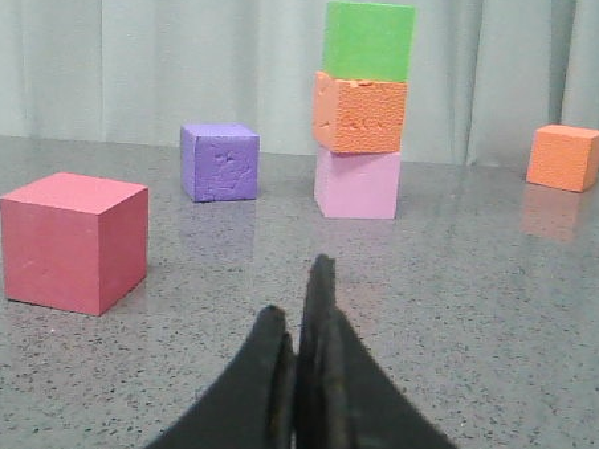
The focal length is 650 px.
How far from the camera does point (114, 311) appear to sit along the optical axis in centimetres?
37.2

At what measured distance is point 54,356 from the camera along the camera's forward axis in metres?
0.32

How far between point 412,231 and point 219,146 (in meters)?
0.18

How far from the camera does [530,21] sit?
2.415ft

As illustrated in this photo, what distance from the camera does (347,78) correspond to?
52.2 centimetres

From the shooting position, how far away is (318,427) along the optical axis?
0.298 ft

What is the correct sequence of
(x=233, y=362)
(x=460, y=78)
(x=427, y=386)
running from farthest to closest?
1. (x=460, y=78)
2. (x=427, y=386)
3. (x=233, y=362)

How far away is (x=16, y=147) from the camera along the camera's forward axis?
2.388 ft

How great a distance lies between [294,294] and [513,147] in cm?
48.1

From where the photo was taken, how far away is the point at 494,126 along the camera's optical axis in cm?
77.6

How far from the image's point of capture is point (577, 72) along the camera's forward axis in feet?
2.48

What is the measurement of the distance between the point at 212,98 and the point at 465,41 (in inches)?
12.10

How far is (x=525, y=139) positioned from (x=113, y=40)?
1.641ft

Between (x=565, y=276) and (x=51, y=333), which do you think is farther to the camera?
(x=565, y=276)

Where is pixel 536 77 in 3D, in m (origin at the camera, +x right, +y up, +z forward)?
(0.277, 0.173, 0.758)

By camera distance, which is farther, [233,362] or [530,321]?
[530,321]

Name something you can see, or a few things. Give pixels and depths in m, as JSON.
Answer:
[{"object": "orange cube", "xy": [359, 113], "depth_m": 0.525}, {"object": "pink cube", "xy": [357, 183], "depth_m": 0.552}, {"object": "green cube", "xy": [370, 40], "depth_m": 0.513}, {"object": "grey speckled stone tabletop", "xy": [520, 342], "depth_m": 0.366}, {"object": "red foam cube", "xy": [73, 243], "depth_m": 0.355}]

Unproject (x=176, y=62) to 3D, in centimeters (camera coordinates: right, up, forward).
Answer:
(-14.3, 18.9, 75.8)
